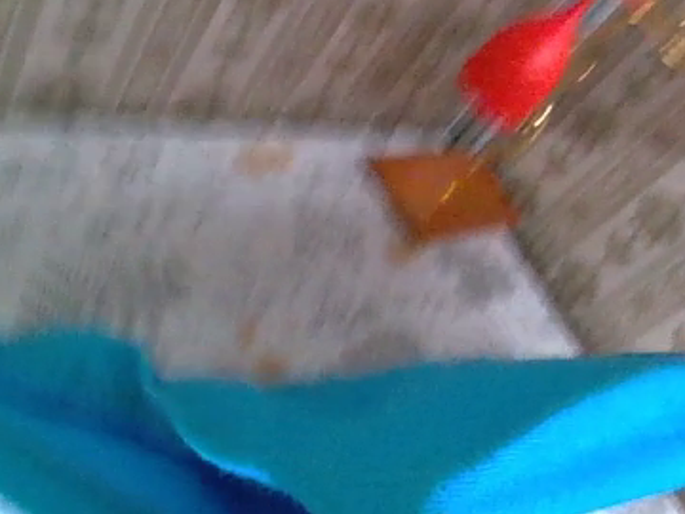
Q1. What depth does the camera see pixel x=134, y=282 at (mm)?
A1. 599

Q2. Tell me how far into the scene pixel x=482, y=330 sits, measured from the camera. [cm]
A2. 81.2

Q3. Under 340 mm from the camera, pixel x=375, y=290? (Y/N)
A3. N

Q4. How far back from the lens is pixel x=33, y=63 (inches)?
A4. 23.6

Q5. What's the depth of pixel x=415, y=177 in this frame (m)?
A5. 0.896

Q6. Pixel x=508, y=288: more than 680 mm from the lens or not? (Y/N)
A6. Y

